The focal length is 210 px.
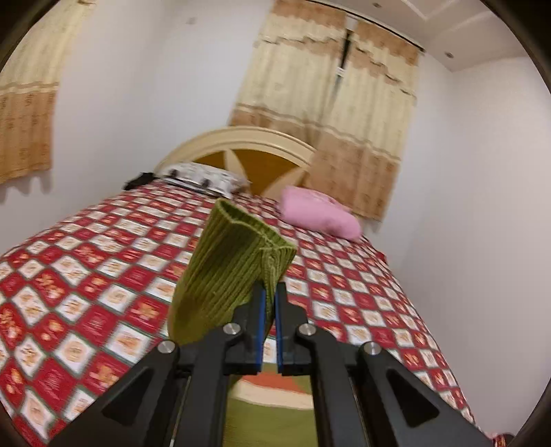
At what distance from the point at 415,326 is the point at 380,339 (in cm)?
22.0

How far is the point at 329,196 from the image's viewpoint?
1.528 meters

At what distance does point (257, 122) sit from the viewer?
1.532 metres

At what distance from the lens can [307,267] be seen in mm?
775

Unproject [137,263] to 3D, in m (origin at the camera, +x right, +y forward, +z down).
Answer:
(-0.366, 0.503, 0.082)

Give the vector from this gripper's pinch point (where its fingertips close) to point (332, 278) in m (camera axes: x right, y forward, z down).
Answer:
(0.236, 0.614, 0.130)

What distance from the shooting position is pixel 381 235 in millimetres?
1813

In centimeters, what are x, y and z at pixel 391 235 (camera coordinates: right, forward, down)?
(119.6, 180.6, 0.9)

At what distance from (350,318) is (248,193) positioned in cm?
131.4

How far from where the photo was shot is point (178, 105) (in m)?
1.511

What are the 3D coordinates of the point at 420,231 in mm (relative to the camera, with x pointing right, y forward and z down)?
(1510, 1691, -31)

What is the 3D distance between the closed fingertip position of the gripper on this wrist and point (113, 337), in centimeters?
36.9

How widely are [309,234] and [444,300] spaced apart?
130.5 centimetres

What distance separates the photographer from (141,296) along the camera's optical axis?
40.3 centimetres

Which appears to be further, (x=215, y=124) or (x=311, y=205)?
(x=215, y=124)

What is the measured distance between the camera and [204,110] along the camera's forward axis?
152.7cm

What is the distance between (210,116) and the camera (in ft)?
5.069

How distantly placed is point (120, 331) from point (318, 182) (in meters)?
1.610

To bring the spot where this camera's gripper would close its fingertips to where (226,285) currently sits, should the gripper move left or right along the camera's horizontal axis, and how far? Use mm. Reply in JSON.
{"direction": "left", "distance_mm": 22}

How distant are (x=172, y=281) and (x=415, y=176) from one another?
2.095m

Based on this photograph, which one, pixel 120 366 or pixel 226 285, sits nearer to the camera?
pixel 226 285

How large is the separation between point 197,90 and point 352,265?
6.021 feet

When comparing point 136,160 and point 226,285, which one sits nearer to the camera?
point 226,285

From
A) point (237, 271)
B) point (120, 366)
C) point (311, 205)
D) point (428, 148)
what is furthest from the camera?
point (428, 148)

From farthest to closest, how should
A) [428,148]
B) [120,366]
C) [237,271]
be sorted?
[428,148] > [120,366] > [237,271]

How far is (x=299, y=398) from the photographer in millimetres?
281

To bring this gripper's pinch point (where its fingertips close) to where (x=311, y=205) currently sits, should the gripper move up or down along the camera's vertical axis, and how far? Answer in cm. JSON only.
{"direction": "up", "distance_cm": 21.5}
